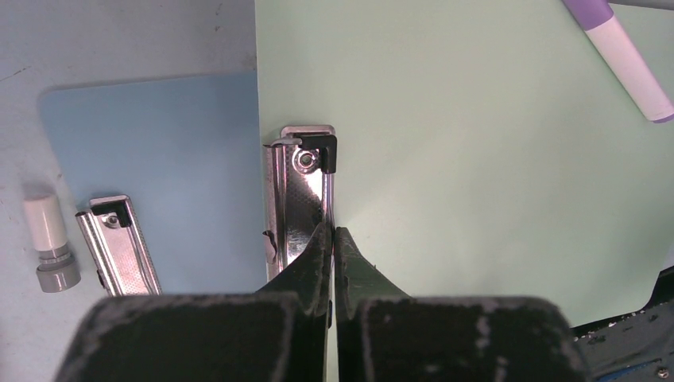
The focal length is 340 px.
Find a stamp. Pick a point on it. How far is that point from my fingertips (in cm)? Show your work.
Where the fingertips would meet: at (335, 233), depth ≈ 14.9 cm
Stamp: at (50, 255), depth ≈ 19.0 cm
Forward = object depth - fingertip depth = 19.0 - 14.9 = 4.1 cm
Right of the fingertips ≈ -16.0 cm
Down from the fingertips ≈ 1.8 cm
Total distance = √(forward² + right² + down²) = √(4.1² + (-16.0)² + 1.8²) = 16.6 cm
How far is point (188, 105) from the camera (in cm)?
18.4
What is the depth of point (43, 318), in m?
0.217
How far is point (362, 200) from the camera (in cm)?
18.6
